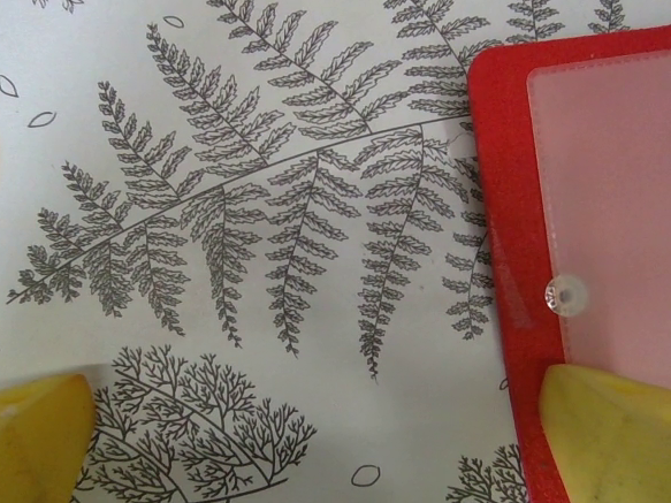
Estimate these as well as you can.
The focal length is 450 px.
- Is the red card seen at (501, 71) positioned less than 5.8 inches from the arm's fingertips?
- yes
